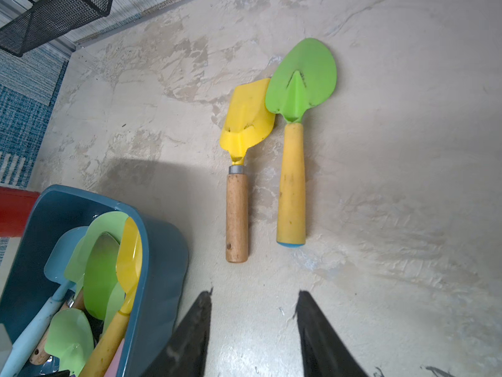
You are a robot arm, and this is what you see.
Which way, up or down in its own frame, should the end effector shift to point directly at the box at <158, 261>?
Down.
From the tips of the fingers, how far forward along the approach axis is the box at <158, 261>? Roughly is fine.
~76 millimetres.
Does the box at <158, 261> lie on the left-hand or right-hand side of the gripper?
Left.
